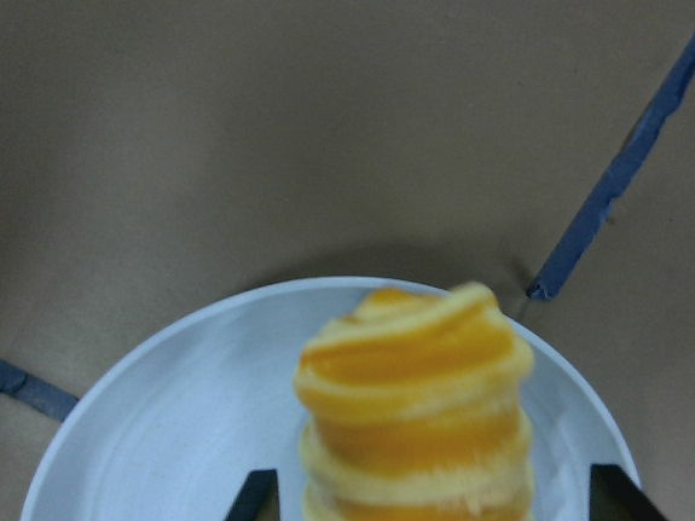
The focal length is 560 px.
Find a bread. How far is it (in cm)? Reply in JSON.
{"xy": [417, 414], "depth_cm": 14.7}
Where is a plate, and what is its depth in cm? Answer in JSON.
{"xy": [171, 439], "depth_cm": 18.6}
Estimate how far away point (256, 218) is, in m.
0.187
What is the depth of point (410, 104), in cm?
18.6
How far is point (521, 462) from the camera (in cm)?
16.2
